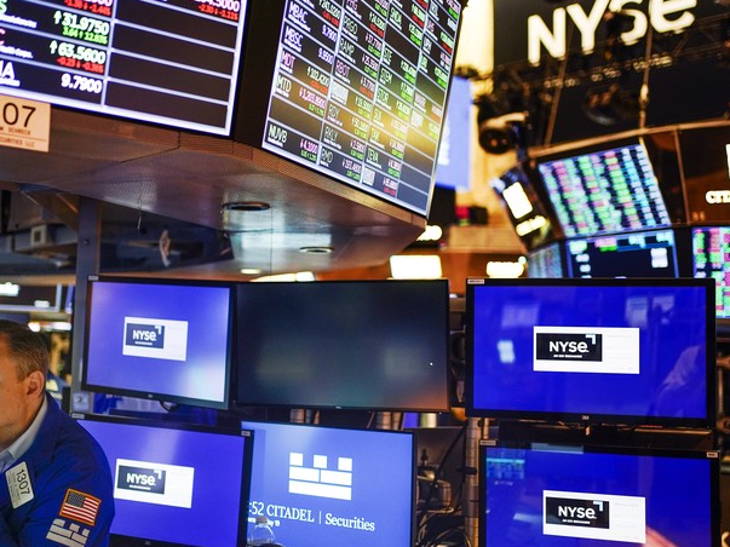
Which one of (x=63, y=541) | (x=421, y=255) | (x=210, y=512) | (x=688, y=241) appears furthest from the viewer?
(x=421, y=255)

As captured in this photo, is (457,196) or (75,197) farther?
(457,196)

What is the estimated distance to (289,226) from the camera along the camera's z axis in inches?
128

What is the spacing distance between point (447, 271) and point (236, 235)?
21.2ft

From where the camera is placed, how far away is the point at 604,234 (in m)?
5.69

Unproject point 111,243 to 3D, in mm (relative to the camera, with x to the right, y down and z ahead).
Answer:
(-1538, -181, 5328)

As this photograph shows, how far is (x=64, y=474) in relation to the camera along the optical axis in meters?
2.00

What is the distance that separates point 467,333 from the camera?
244 cm

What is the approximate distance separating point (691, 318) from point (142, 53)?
152 centimetres

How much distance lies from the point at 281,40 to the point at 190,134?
41cm

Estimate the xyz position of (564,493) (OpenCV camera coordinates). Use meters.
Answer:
(0.51, 0.56, 2.31)

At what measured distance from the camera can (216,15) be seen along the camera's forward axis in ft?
7.14

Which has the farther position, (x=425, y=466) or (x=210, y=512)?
(x=425, y=466)

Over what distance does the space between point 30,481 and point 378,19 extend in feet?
5.73

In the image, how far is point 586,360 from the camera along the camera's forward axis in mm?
2371

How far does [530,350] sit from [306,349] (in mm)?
652

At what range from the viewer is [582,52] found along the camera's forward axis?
28.9 ft

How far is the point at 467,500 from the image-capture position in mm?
2728

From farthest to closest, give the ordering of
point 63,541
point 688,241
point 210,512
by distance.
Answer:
point 688,241 → point 210,512 → point 63,541

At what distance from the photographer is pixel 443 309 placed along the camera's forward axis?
2.52 m

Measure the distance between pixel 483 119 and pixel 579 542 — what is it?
24.8ft

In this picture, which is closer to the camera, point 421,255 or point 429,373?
point 429,373

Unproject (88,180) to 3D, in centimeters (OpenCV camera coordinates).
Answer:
(-79, -27, 251)
